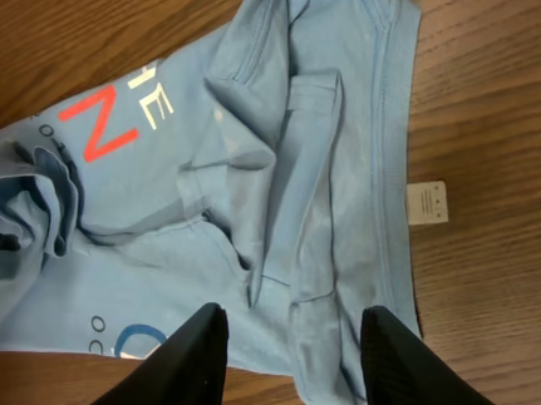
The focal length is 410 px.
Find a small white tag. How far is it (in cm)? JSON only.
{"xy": [426, 198], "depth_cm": 25.4}
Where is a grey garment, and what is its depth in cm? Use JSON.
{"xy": [197, 187], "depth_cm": 28.0}
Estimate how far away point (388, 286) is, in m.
0.271
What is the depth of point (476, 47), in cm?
23.0
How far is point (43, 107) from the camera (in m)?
0.322
